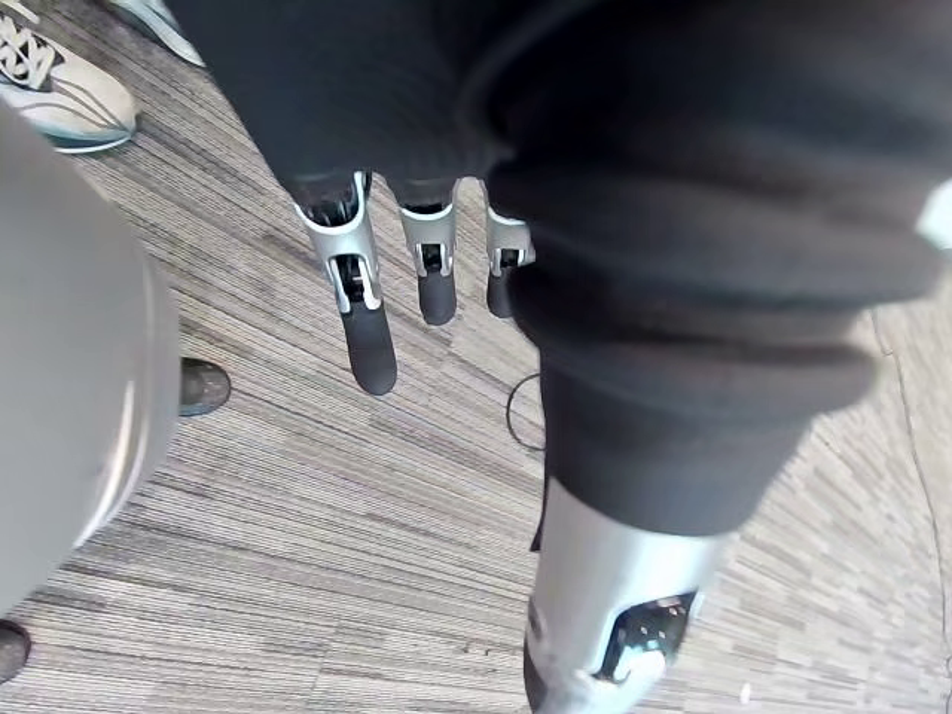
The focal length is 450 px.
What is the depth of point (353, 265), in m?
0.135
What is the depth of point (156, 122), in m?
0.498
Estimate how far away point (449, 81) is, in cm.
7.2
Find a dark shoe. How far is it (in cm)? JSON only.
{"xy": [206, 386], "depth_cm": 51.4}
